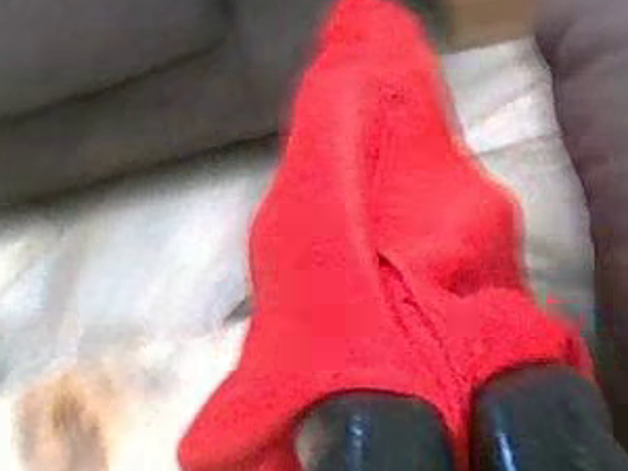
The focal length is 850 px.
**How far is the red pillow at pixel [377, 273] from where the picture was taken (cm)?**
9.9 cm

**If I'm looking through this camera, how far away is pixel [449, 283] (cm)?**
10.4 cm

**Is pixel [88, 118] less than 50 cm away from where the picture was taken? (yes/no)**
no

**Estimate the camera's range to pixel [467, 354]. Give it in cm.**
8.4 cm

**Camera-to-pixel [76, 333] range (cm)?**
98.5 cm

**Is pixel [155, 49] or is pixel [516, 352] the farther one from the camera?**
pixel [155, 49]

**From the camera, how far is pixel [153, 340] (cm)?**
95.1 cm

